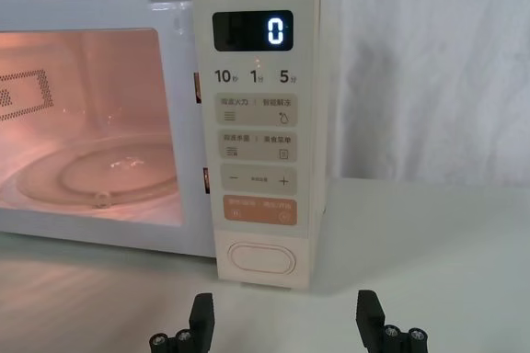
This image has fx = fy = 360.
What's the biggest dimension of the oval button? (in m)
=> It's 0.057 metres long.
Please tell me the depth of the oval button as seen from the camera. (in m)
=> Depth: 0.307 metres.
